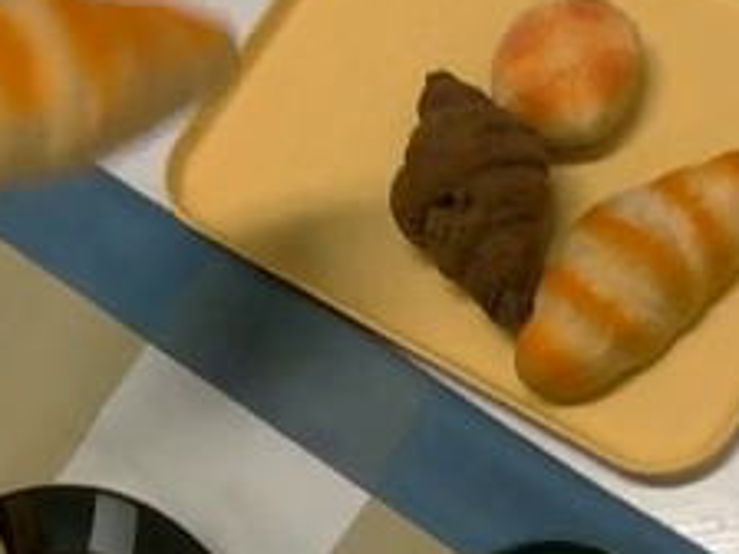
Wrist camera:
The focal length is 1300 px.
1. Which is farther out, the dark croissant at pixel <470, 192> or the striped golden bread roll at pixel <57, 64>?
dark croissant
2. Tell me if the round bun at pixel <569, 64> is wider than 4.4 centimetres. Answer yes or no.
yes
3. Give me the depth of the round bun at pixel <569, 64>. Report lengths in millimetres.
548
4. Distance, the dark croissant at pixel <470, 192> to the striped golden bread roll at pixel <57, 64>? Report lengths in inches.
7.1
